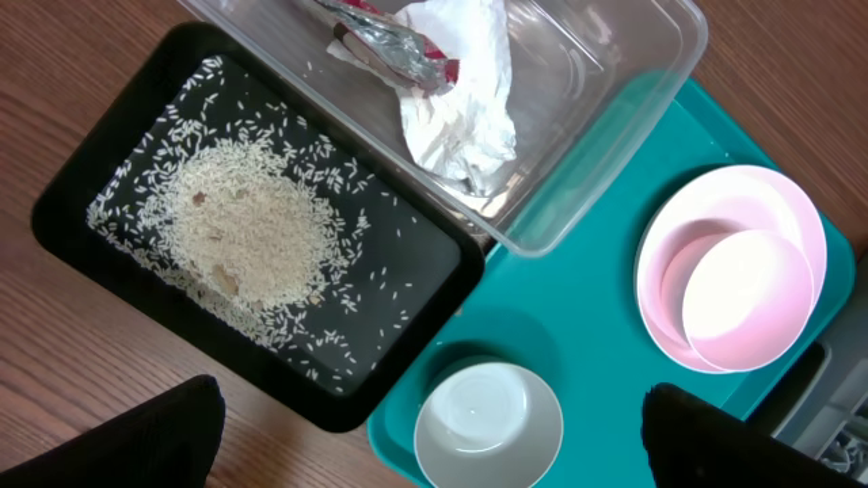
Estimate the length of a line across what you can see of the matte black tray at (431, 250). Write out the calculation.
Physical size ≈ 29.5 cm
Edges: (104, 116), (412, 358)
Size in the image = √((412 - 104)² + (358 - 116)²) = 392 px
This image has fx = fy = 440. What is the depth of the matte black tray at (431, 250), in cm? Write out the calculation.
Depth = focal length · physical size / size in the image = 440 · 29.5 / 392 = 33.1 cm
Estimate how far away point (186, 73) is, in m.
0.319
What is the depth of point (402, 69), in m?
0.273
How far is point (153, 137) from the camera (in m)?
0.323
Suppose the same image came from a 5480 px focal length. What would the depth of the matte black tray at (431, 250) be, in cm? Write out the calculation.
Depth = focal length · physical size / size in the image = 5480 · 29.5 / 392 = 412.4 cm
